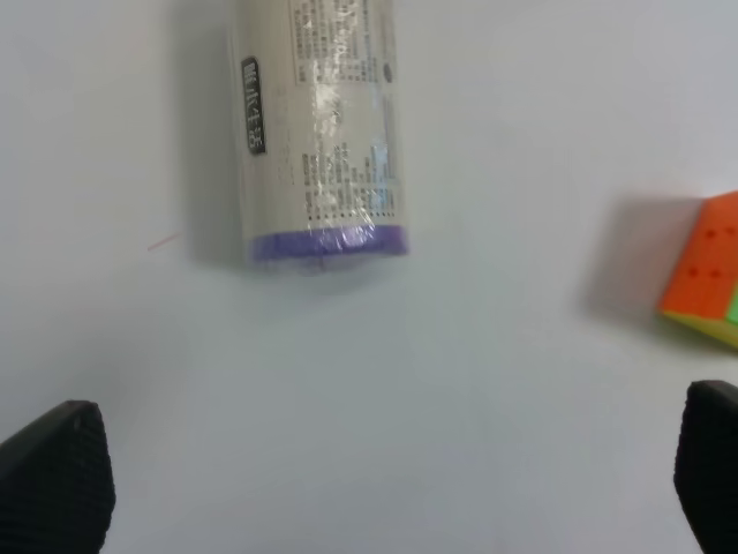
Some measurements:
Operator: Measure how far the point at <47, 46> and the point at <236, 193> are from each other.
A: 9.8 centimeters
B: 15.8 centimeters
C: 6.0 centimeters
Robot: A: 9.8 centimeters
Operator: Measure how far the point at <98, 166> and the point at <2, 263> are from each other.
A: 5.6 centimeters
B: 1.4 centimeters
C: 2.2 centimeters
D: 3.5 centimeters
Robot: A: 5.6 centimeters
Operator: Measure how far the point at <471, 176> and the point at <578, 419> are from each other.
A: 5.3 centimeters
B: 25.2 centimeters
C: 11.6 centimeters
D: 2.5 centimeters
Robot: C: 11.6 centimeters
Operator: Could you estimate how far the point at <98, 166> is from the camera?
A: 8.1 centimeters
B: 29.6 centimeters
C: 15.5 centimeters
Robot: B: 29.6 centimeters
